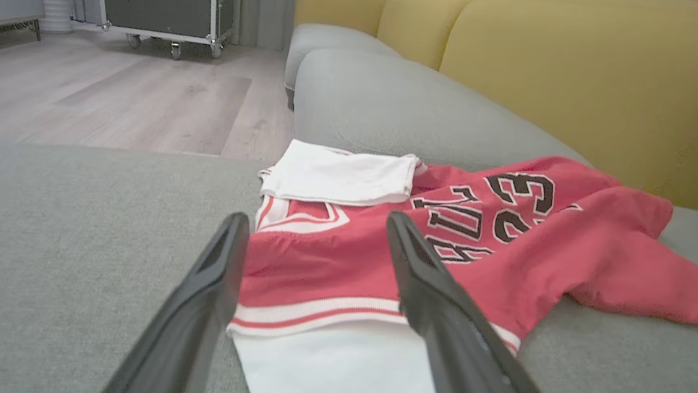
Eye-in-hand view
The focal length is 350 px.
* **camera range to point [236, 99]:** 1.771 metres
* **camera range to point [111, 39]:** 2.480 metres
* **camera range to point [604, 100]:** 0.801 metres
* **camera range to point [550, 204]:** 0.349 metres
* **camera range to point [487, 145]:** 0.674 metres
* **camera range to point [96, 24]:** 2.853 metres
